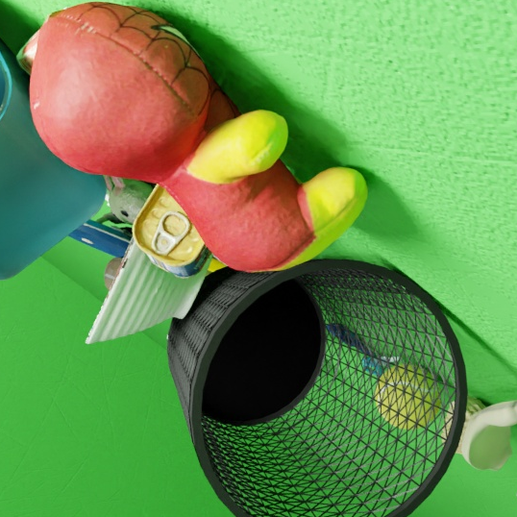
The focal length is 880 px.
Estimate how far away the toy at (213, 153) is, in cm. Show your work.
Opposite edges: (38, 30), (320, 253)
Physical size: about 22.1 cm
Size in pixels = sqrt((320 - 38)^2 + (253 - 30)^2) = 360 px
Depth = focal length * physical size / size in pixels = 880 * 22.1 / 360 = 54.0 cm
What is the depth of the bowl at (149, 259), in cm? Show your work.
Opposite edges: (165, 190), (87, 343)
Physical size: about 15.1 cm
Size in pixels = sqrt((165 - 87)^2 + (343 - 190)^2) = 172 px
Depth = focal length * physical size / size in pixels = 880 * 15.1 / 172 = 77.3 cm
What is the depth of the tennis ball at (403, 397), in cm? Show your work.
Opposite edges: (373, 397), (439, 397)
Physical size: about 6.6 cm
Size in pixels = 439 - 373 = 66 px
Depth = focal length * physical size / size in pixels = 880 * 6.6 / 66 = 88.0 cm
